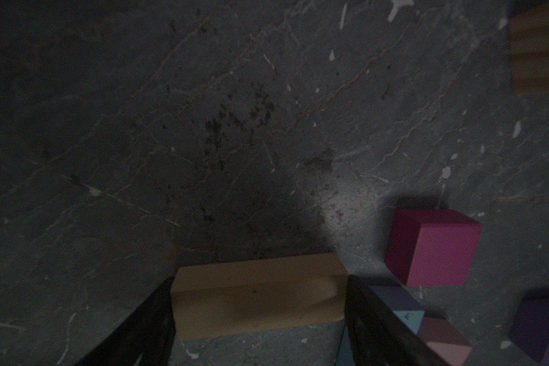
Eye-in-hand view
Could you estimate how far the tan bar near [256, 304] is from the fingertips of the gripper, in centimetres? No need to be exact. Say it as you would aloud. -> one centimetre
